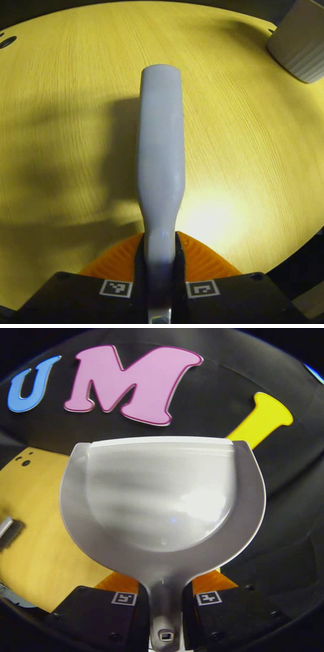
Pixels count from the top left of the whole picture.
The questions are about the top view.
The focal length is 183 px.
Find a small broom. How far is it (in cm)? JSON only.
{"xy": [160, 143], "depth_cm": 10.7}
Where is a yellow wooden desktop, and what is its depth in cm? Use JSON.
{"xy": [36, 131], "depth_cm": 16.3}
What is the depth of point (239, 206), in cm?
18.0
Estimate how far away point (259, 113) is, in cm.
22.5
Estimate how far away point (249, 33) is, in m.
0.317
